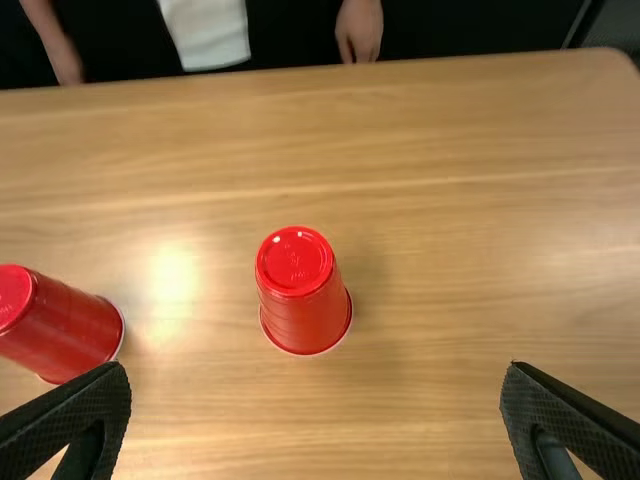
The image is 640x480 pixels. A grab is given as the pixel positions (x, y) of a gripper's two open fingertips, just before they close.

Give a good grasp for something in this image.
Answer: [[248, 298], [350, 277]]

